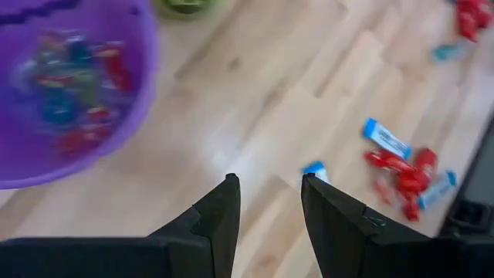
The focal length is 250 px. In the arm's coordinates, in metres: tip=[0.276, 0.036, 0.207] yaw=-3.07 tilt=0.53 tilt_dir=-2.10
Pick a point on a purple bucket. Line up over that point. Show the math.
Purple bucket: at (69, 92)
Spot straight below the gripper: (203, 170)
Offset right in the picture ≈ -0.142 m
Offset up in the picture ≈ 0.083 m
Picture right, in the arm's axes = (cos(yaw), sin(yaw)) = (cos(-3.07), sin(-3.07)) = (-0.997, -0.072)
Picture up, in the arm's axes = (-sin(yaw), cos(yaw)) = (0.072, -0.997)
Move = offset right × picture right + offset up × picture up = -0.142 × (-0.997, -0.072) + 0.083 × (0.072, -0.997) = (0.148, -0.073) m
Goal = tip + move = (0.276, 0.036) + (0.148, -0.073) = (0.424, -0.037) m
Distance to move = √(0.148² + (-0.073)²) = 0.165 m
Lined up before moving (within 0.02 m)? 0.165 ≥ 0.02, so no
